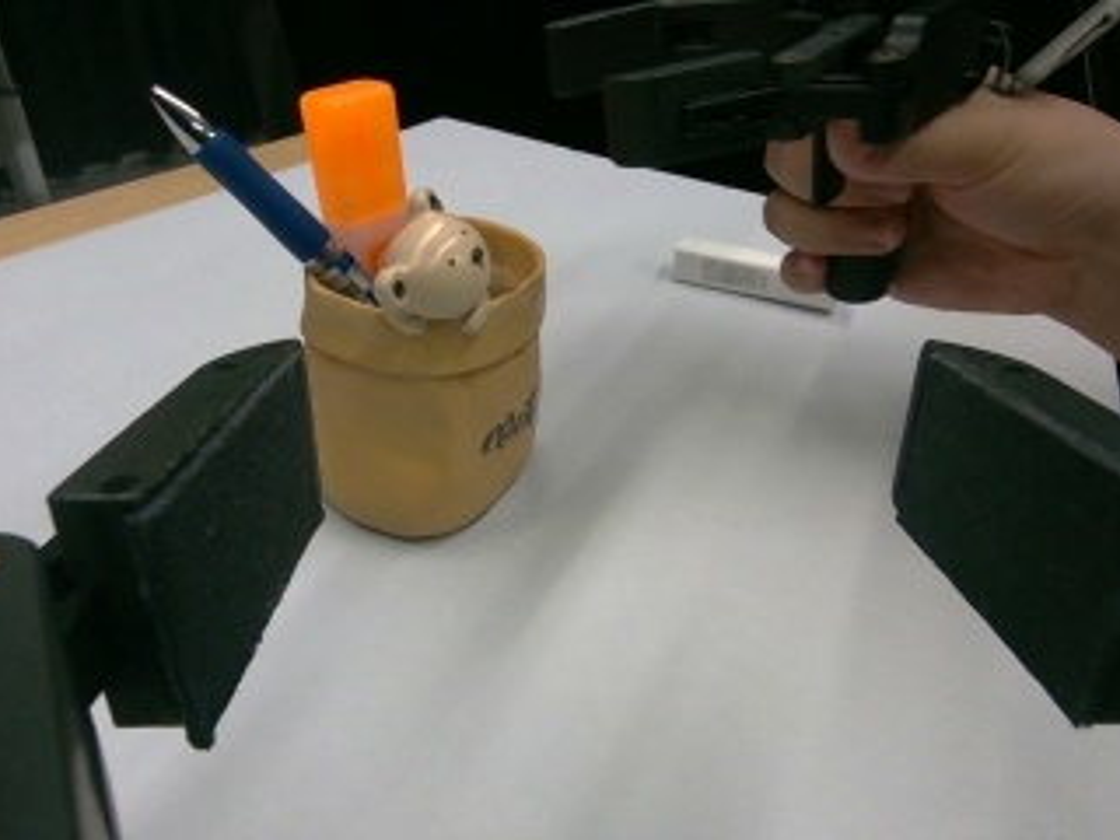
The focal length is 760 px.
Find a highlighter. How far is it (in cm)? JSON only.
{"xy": [351, 131], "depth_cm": 20.9}
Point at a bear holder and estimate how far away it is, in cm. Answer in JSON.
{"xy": [425, 383], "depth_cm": 21.1}
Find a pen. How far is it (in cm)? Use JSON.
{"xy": [215, 148], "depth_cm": 19.0}
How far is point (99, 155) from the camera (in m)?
2.166
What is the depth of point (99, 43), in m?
2.046
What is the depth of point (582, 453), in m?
0.287
